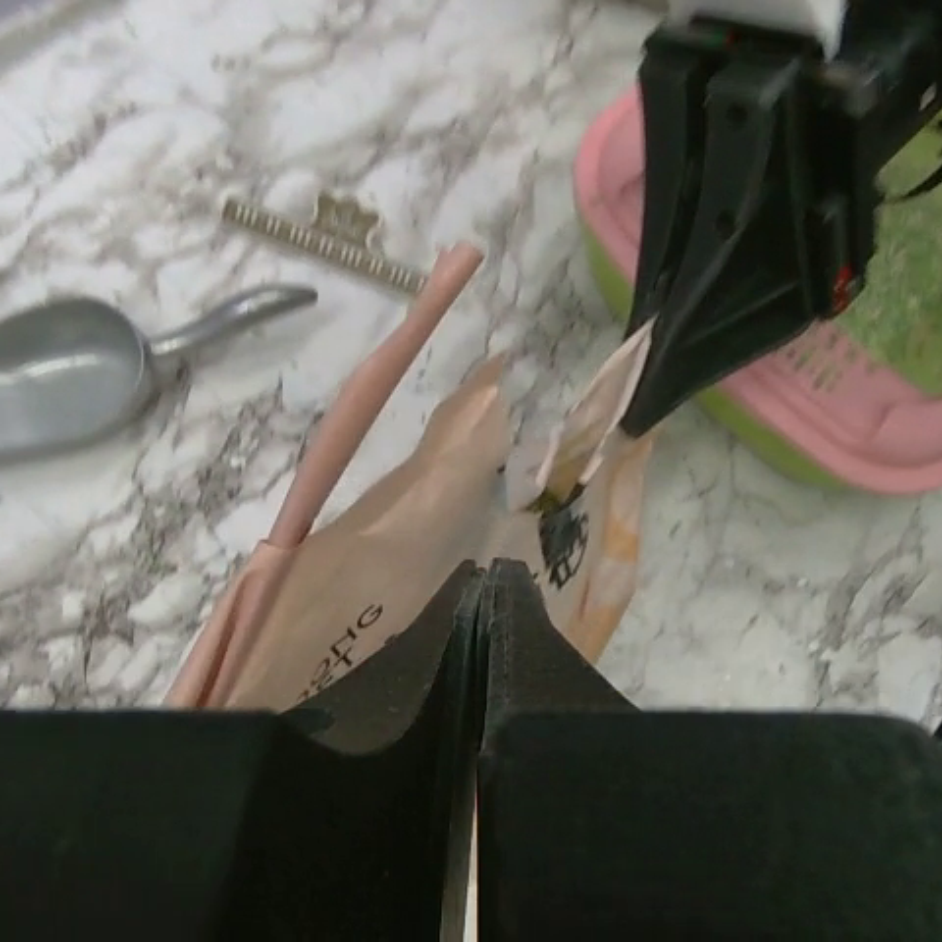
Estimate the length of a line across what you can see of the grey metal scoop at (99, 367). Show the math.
True size ~ 7.1 cm
Edges: (83, 299), (115, 429)
Apparent size = sqrt((115 - 83)**2 + (429 - 299)**2) = 134 px
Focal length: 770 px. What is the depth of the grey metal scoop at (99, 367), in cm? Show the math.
Depth = focal length * true size / apparent size = 770 * 7.1 / 134 = 40.8 cm
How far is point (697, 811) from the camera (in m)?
0.031
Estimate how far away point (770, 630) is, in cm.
44.4
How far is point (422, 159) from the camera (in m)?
0.511
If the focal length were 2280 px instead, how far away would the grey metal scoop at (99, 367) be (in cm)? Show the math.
Depth = focal length * true size / apparent size = 2280 * 7.1 / 134 = 120.8 cm
